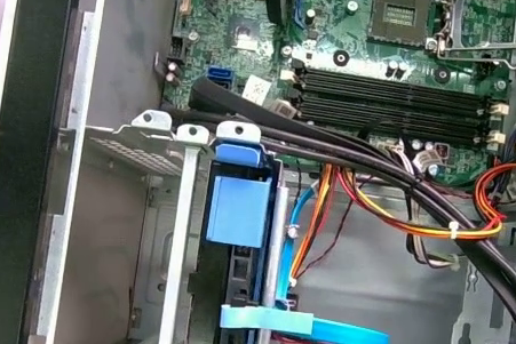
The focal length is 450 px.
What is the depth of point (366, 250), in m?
0.341
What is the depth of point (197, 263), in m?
0.181
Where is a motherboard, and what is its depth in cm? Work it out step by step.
Position in the image: (354, 44)
Endpoints: (175, 16), (509, 73)
Size in pixels = sqrt((509 - 175)^2 + (73 - 16)^2) = 339 px
True size ≈ 24.4 cm
Distance from the camera = focal length * true size / size in pixels = 450 * 24.4 / 339 = 32.4 cm
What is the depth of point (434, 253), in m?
0.303
